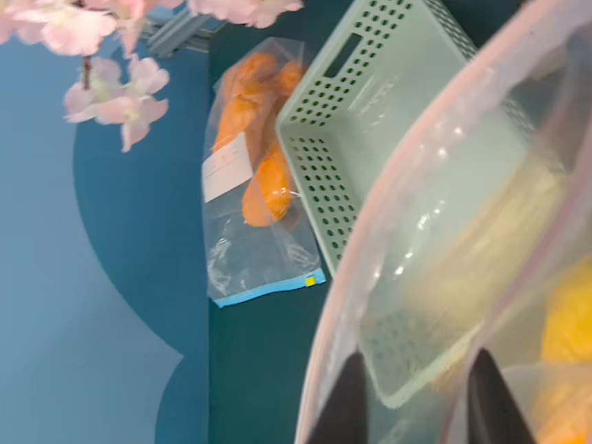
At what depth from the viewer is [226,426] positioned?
85.8cm

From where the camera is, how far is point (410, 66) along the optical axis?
0.51m

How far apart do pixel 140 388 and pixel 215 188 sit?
0.38 m

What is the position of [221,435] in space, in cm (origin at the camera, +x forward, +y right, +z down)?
(86.7, -10.2, 30.5)

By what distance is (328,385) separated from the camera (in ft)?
0.49

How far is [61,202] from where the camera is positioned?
855 mm

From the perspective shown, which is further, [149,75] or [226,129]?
[226,129]

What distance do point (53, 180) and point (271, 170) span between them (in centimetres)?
42.4

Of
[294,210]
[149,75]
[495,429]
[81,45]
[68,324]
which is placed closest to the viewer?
[495,429]

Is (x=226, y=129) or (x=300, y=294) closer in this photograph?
(x=226, y=129)

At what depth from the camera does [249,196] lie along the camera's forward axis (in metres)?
0.64

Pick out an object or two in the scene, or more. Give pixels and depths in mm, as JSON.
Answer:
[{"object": "pale green basket", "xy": [374, 108], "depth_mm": 562}]

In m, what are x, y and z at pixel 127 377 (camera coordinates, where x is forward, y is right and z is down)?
(0.891, -0.252, 0.218)

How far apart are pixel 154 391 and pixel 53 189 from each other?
1.147 ft

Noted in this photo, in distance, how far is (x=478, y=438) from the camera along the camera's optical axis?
0.259 feet

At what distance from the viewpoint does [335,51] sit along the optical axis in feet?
1.74

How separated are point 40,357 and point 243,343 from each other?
0.28 m

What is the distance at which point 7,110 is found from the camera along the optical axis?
32.36 inches
